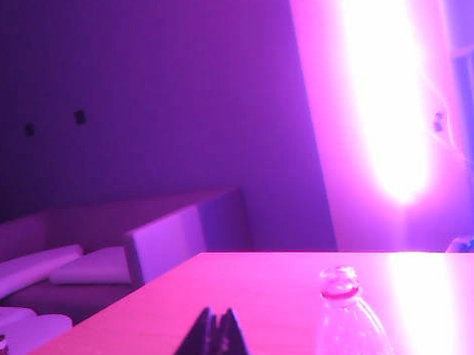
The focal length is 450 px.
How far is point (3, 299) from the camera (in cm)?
261.1
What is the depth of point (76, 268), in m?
2.485
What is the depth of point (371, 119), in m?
1.565
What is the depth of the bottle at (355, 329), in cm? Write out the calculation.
True size ≈ 5.3 cm
Endpoints: (319, 329), (383, 329)
Size in the image = 383 - 319 = 64 px
Distance from the camera = focal length × true size / size in the image = 450 × 5.3 / 64 = 37.3 cm
